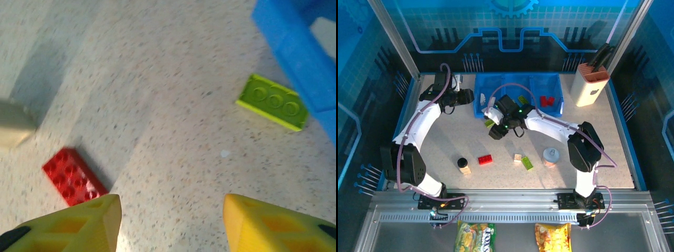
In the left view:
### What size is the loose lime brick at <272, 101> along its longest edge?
6.3 centimetres

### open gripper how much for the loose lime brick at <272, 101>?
3.4 centimetres

